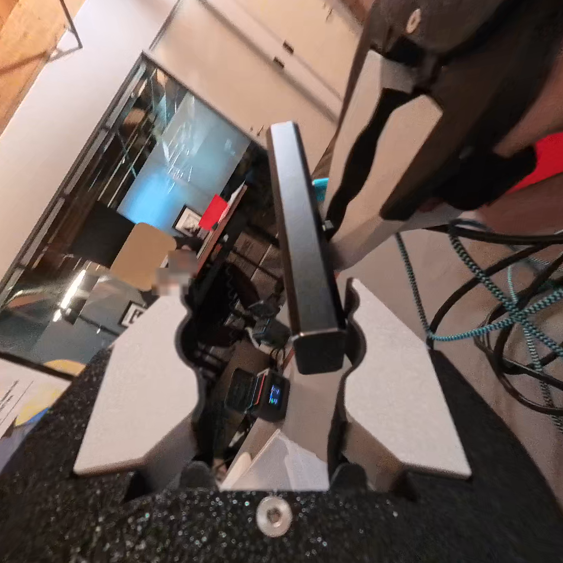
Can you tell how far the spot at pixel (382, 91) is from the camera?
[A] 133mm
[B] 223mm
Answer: [A]
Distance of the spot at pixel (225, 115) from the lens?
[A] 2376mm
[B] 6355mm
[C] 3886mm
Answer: [C]
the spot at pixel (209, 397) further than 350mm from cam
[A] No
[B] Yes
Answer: [B]
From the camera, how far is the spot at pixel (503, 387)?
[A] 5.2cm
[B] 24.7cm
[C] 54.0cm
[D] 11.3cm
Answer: [B]
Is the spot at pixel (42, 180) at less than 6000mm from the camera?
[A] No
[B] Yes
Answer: [B]
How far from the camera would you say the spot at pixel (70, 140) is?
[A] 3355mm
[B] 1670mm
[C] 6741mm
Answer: [A]
